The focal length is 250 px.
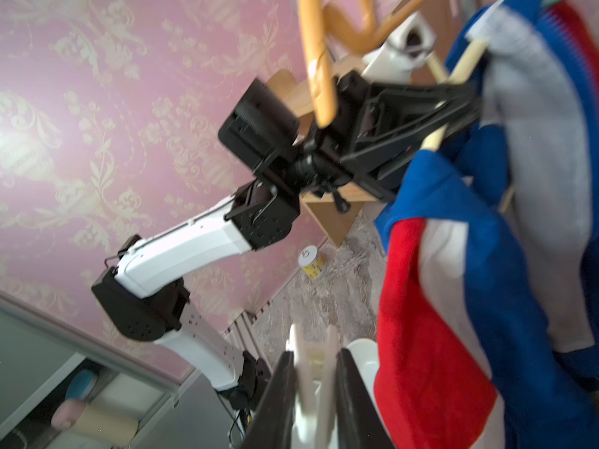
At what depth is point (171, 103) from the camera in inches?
25.66

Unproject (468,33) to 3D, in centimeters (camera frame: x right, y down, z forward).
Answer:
(11.3, -11.8, 16.0)

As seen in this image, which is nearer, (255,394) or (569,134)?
(569,134)

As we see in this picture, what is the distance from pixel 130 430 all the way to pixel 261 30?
3.843 ft

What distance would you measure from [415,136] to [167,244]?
29.5 cm

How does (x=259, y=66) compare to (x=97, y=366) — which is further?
(x=97, y=366)

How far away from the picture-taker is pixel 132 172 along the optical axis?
0.654 metres

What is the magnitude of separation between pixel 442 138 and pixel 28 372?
3.353 ft

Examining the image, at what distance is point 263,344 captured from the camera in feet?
2.434

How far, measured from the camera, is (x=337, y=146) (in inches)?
7.77

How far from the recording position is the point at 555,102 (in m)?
0.155

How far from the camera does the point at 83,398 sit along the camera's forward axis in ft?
2.574

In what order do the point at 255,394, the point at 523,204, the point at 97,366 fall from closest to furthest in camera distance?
the point at 523,204
the point at 255,394
the point at 97,366

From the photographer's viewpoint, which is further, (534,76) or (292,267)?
(292,267)

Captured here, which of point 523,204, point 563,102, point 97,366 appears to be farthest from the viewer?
point 97,366

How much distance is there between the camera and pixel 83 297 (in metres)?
0.680

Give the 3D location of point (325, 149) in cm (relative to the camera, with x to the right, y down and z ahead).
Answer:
(2.1, -5.4, 19.3)

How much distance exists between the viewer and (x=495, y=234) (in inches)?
5.81

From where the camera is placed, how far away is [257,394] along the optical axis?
58.1 centimetres

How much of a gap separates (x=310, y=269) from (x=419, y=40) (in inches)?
24.67

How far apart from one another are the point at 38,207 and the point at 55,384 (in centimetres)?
46.4

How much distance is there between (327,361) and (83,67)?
76.4cm

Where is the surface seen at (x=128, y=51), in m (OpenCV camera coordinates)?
(-0.389, -0.368, 0.591)
